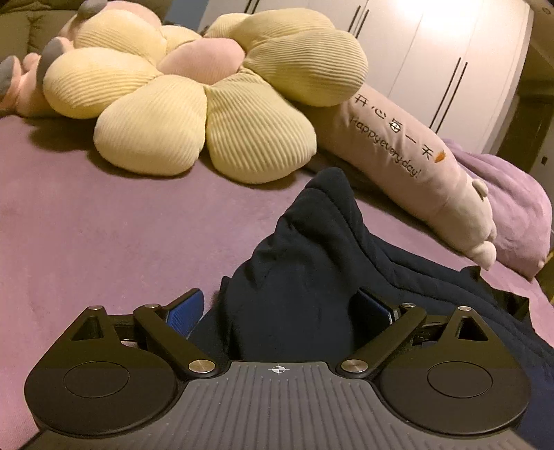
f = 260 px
### In the actual world, the navy garment at (312, 263) is how far from the flower cushion at (208, 97)? Give it in cm.
30.4 cm

### camera-to-purple bed at (104, 222) minus camera-to-navy garment at (312, 263)? Give it in cm.
3.4 cm

### Can you estimate how far the spot at pixel (243, 231) is from the purple bed at (104, 222)? Give it in cm.
13.1 cm

### The spot at pixel (379, 124) is how far from the spot at pixel (476, 118)? Give it in cm.
177.7 cm

### Guess how far the spot at pixel (191, 106) is from the lens. Give it in cm.
29.3 cm

### In this picture, how far from the camera is the flower cushion at (208, 97)? Give it in cm.
33.2 cm

### In this picture, how far from the camera is the spot at pixel (379, 124)? Give it in cm.
36.0 cm

### Of the spot at pixel (408, 82) and the spot at pixel (252, 69), which lies nearer to the camera?
the spot at pixel (252, 69)

